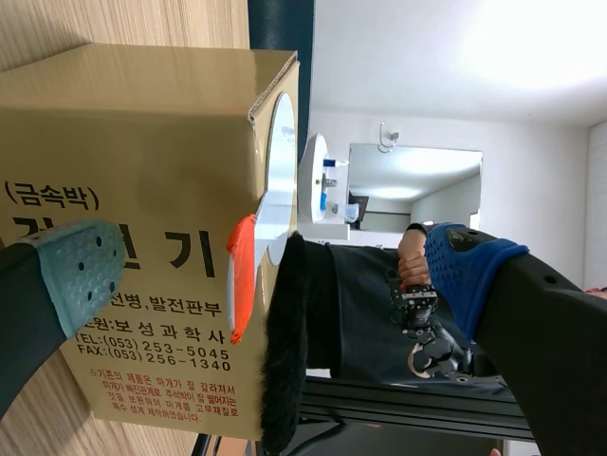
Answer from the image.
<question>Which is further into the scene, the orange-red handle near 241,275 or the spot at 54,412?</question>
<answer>the spot at 54,412</answer>
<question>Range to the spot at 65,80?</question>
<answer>4.9 inches</answer>
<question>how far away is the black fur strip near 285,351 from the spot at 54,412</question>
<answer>4.7 inches</answer>
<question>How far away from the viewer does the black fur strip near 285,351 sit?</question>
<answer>6.0 inches</answer>
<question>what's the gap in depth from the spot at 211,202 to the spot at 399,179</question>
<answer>114.5 inches</answer>
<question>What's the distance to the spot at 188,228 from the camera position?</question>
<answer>4.7 inches</answer>
